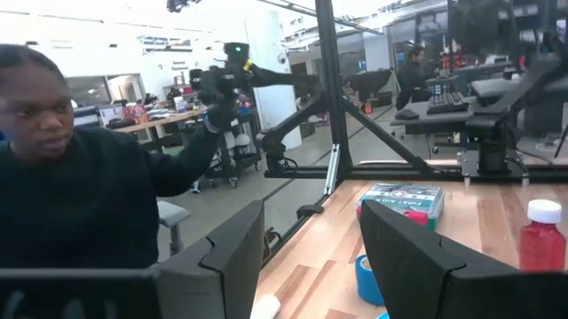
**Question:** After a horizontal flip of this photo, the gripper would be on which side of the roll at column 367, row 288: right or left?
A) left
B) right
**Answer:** B

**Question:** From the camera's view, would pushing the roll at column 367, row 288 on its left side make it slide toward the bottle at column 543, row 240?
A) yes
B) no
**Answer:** A

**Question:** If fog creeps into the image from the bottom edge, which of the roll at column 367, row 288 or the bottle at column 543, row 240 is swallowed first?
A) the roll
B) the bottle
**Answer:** A

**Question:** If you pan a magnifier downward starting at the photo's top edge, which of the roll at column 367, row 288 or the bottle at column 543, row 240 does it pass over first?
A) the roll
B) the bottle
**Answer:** B

